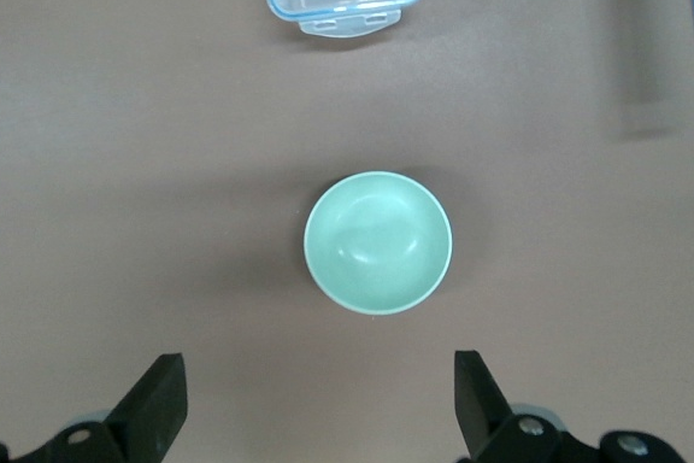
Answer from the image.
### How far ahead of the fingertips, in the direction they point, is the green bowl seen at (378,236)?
Approximately 30.5 cm

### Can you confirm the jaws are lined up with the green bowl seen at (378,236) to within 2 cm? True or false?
False

